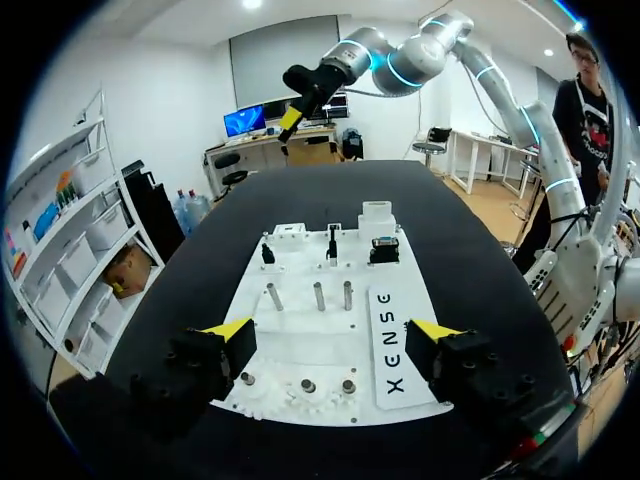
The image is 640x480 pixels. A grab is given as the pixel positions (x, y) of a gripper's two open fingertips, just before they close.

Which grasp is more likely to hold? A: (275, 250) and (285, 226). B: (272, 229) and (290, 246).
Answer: A

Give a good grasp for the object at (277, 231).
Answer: [[270, 235], [311, 241]]

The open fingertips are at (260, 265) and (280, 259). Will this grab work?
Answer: Yes

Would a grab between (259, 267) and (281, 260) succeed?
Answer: Yes

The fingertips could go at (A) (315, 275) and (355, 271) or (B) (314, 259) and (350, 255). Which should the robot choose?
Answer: B

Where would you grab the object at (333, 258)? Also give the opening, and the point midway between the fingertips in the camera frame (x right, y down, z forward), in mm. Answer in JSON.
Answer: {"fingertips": [[320, 258], [344, 253]], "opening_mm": 36, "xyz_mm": [4, 17, 306]}

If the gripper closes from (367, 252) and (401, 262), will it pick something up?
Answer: Yes

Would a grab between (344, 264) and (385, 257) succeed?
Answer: No

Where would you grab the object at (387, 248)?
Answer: [[353, 254], [414, 260]]

